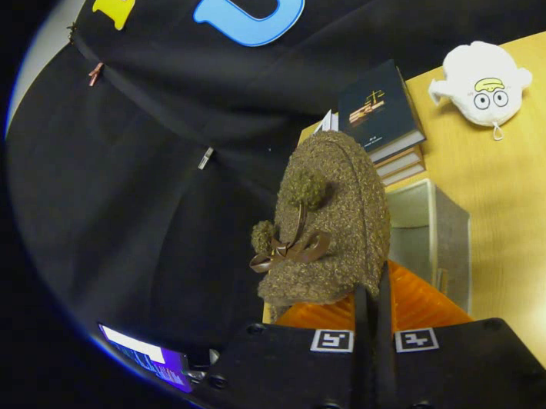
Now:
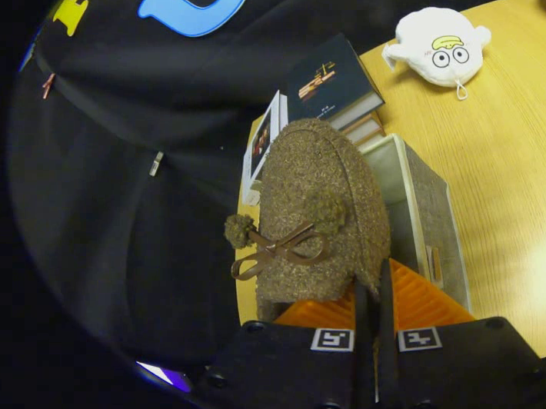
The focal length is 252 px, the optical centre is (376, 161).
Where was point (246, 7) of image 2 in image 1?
[301, 22]
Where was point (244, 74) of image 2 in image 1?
[297, 86]
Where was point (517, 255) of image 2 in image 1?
[518, 286]
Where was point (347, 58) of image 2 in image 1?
[395, 88]
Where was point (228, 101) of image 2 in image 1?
[280, 109]
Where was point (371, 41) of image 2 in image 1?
[418, 65]
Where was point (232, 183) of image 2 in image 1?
[276, 184]
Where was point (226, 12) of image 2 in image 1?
[282, 26]
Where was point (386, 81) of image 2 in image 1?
[429, 113]
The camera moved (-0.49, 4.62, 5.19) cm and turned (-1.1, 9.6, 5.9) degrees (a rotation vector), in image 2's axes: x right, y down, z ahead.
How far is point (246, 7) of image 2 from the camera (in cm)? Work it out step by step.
Match in image 1: (301, 22)
Lens distortion: too large to triangulate
Estimated depth ≈ 49.9 cm
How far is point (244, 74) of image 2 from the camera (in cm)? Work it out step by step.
Match in image 1: (297, 86)
Lens distortion: too large to triangulate
Estimated depth ≈ 69.3 cm
